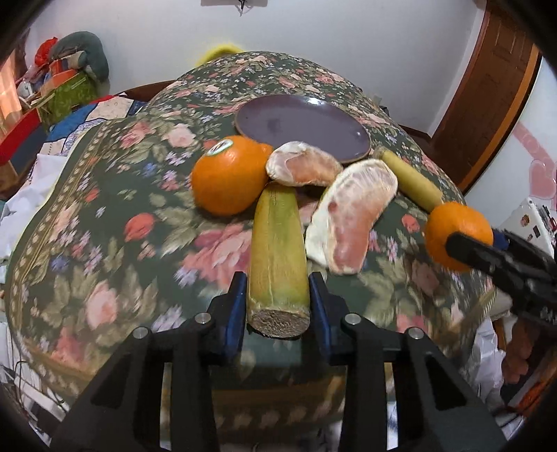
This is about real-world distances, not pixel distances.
**What is the direct line distance between pixel (105, 159) and pixel (213, 245)? No need to be exact. Tell me briefly.**
About 21 cm.

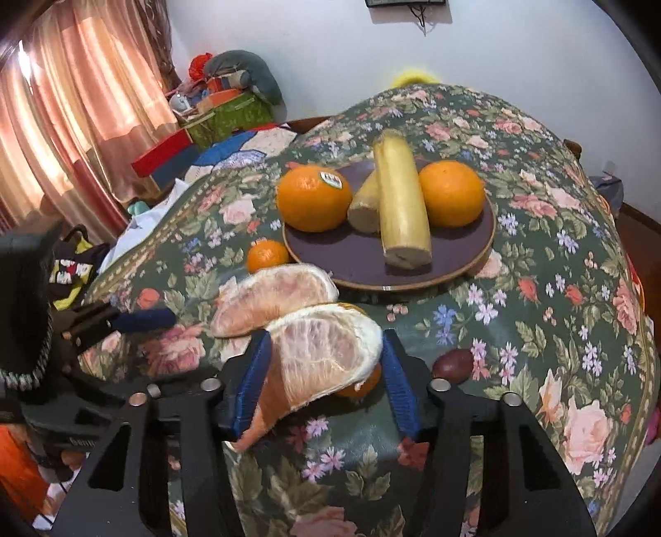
**What is the direct line distance between pixel (323, 67) and pixel (360, 305)? No need to be exact. Tell me briefly.**
About 157 cm.

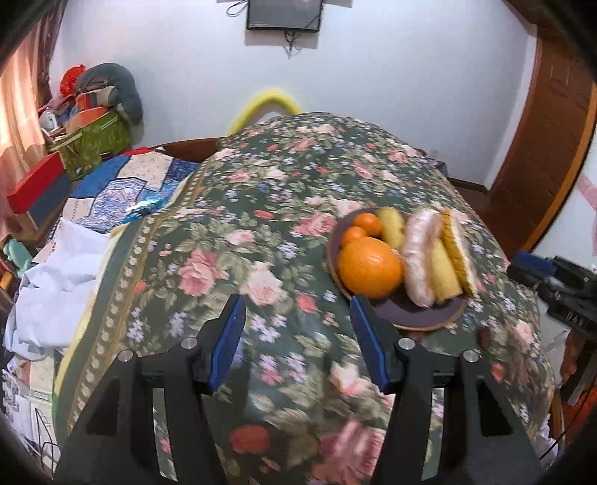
**What is the direct line distance between pixel (345, 287) and pixel (177, 366)? No need to be exact. Tell me briefly.**
About 18 cm.

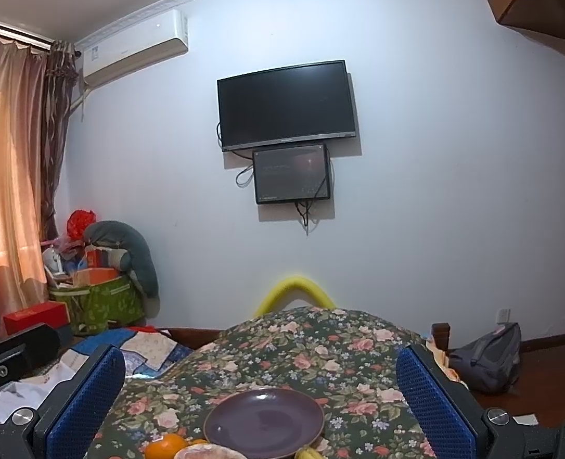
**What is the direct line distance between pixel (407, 92) and pixel (23, 191)? No need to be exact. Tell me briefly.**
About 236 cm.

